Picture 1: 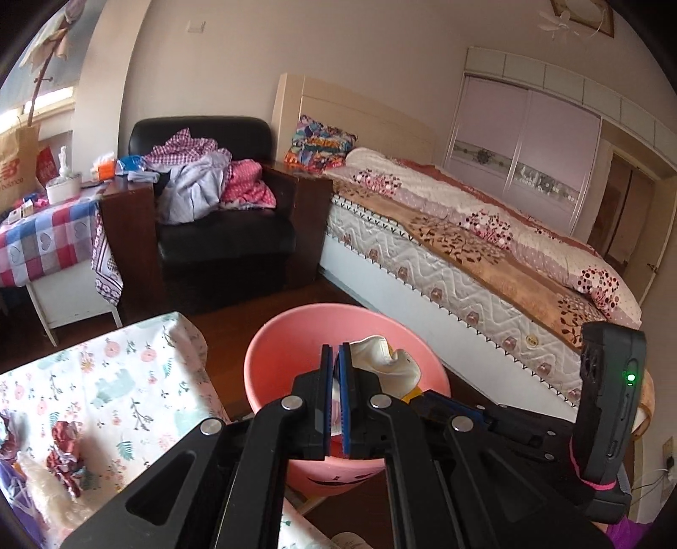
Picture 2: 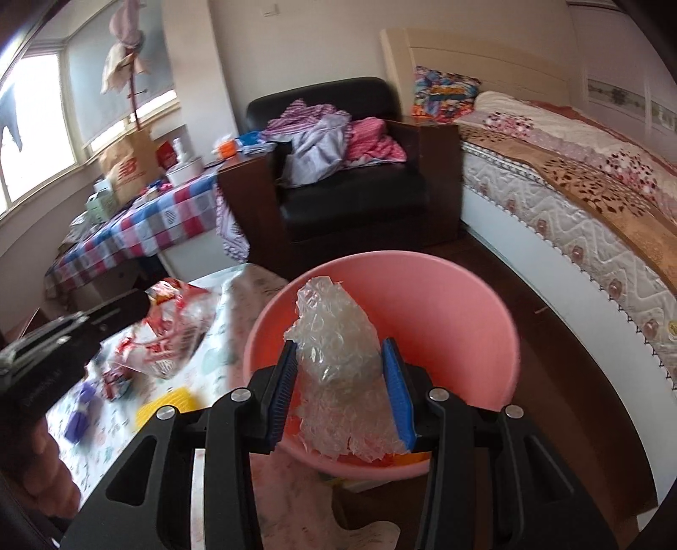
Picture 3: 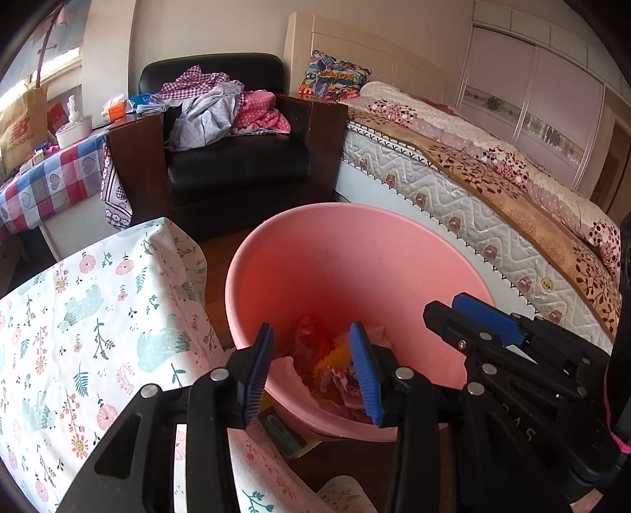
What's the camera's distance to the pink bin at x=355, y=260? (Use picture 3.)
approximately 28.3cm
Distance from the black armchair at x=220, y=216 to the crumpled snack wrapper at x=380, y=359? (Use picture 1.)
approximately 96.9cm
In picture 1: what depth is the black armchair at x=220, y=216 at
approximately 91.8cm
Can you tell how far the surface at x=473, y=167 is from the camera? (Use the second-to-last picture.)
approximately 84.9cm
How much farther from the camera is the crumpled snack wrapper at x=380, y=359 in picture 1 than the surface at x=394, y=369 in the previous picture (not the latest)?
3.7cm
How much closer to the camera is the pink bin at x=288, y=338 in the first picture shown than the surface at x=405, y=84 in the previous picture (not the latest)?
80.7cm
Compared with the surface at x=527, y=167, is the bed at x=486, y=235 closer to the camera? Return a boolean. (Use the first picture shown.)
true
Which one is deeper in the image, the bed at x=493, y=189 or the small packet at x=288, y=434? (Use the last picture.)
the bed
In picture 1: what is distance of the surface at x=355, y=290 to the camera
approximately 117.5cm
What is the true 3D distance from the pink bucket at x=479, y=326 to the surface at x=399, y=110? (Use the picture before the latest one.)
approximately 141.9cm
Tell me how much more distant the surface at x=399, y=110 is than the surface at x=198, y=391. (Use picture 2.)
approximately 100.0cm
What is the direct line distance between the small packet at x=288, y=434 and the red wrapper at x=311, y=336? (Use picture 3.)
approximately 14.6cm
